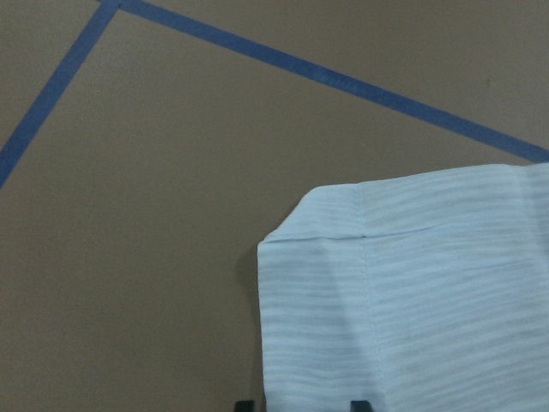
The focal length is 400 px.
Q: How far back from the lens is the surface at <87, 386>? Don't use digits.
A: Sixteen centimetres
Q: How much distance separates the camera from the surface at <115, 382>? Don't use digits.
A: Sixteen centimetres
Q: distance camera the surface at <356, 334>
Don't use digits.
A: Seventeen centimetres
